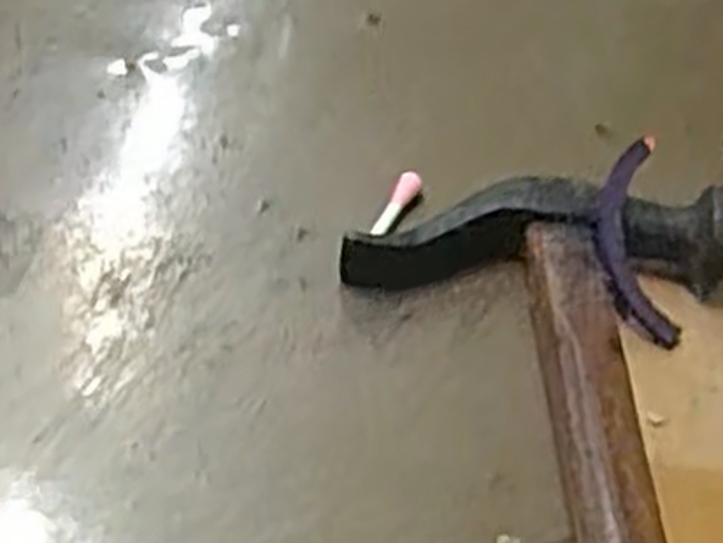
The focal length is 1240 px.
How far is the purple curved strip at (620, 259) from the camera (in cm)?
38.3
